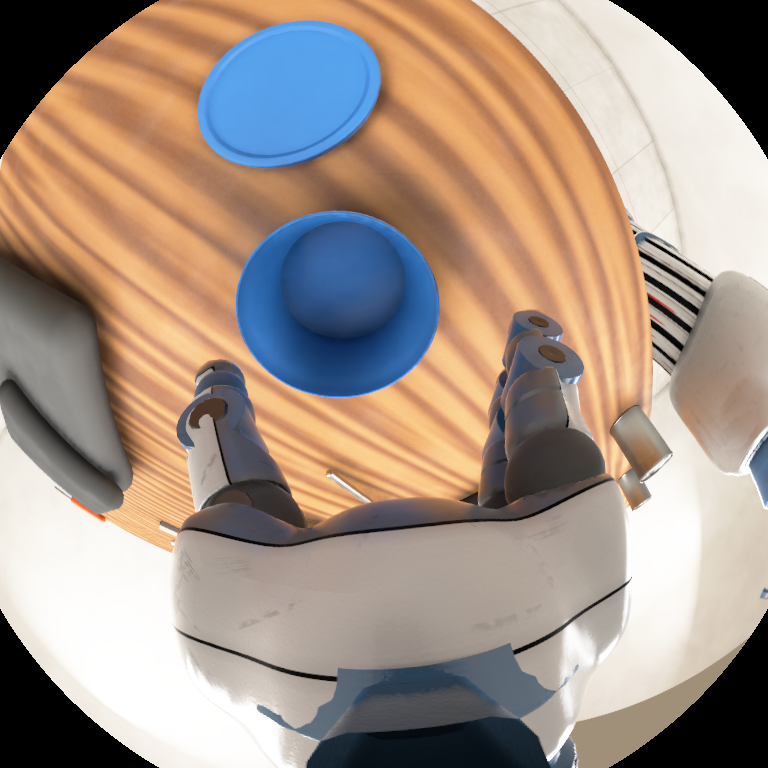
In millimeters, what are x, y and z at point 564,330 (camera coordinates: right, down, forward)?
(141, -42, 175)

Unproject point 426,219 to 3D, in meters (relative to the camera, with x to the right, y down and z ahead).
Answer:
(0.023, -0.088, 0.124)

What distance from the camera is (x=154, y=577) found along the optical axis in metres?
0.886

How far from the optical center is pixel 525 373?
69 mm

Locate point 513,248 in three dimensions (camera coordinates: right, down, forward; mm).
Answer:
(78, -82, 135)

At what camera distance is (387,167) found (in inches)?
4.13

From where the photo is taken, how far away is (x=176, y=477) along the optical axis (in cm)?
27.5

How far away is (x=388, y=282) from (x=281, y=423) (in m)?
0.146

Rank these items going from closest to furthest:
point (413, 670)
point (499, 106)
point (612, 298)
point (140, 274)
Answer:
point (413, 670), point (499, 106), point (140, 274), point (612, 298)

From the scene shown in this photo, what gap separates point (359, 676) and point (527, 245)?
0.189m

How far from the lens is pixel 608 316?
0.546ft

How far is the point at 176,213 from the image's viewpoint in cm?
10.1

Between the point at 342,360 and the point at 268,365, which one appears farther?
the point at 342,360

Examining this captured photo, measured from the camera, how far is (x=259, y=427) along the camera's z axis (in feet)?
0.713

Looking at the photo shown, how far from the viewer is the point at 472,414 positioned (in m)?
0.226

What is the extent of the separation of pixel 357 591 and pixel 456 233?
15.7 centimetres

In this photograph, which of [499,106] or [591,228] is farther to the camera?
[591,228]

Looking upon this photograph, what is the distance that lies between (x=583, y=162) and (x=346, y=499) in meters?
0.397

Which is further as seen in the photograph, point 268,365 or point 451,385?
point 451,385

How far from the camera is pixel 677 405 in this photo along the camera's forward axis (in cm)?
31.1

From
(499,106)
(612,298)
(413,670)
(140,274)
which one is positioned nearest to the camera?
(413,670)

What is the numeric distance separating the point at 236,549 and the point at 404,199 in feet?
0.502

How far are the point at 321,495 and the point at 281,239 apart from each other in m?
0.285
